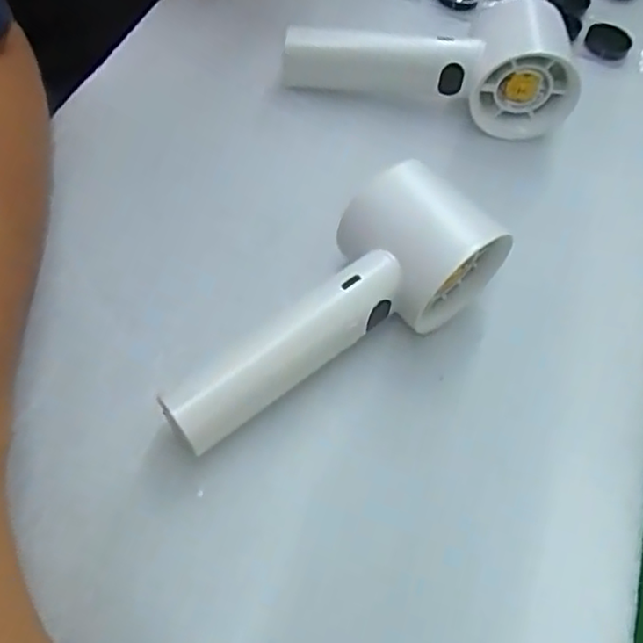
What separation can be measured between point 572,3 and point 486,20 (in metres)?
0.105

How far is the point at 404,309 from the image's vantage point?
0.913ft

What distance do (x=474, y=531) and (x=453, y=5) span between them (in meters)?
0.336

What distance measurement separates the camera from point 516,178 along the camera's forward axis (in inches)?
14.81

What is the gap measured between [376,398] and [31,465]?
0.459 ft

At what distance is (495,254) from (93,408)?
18.1 centimetres

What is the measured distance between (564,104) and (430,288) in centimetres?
16.7

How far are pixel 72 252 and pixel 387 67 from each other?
7.76 inches

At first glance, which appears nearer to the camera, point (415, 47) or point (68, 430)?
point (68, 430)

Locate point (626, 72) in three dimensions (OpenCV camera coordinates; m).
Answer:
(0.202, -0.164, 0.421)

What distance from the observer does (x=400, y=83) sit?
14.40 inches

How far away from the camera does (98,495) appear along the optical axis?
24.6 centimetres

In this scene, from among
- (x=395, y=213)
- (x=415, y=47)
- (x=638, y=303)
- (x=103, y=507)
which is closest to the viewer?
(x=103, y=507)

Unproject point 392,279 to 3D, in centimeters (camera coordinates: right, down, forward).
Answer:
(2.9, -1.7, 26.3)

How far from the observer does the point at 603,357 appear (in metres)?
0.371

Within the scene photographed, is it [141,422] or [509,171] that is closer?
[141,422]

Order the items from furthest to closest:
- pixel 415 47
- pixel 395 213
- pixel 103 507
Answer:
pixel 415 47
pixel 395 213
pixel 103 507

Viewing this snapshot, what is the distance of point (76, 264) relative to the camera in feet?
0.965

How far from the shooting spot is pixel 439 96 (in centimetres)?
36.7

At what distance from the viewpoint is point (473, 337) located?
313mm

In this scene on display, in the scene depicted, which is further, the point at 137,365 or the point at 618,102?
the point at 618,102

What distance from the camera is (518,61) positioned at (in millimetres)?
335

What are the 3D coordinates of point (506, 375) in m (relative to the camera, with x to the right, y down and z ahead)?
(0.096, 0.028, 0.335)
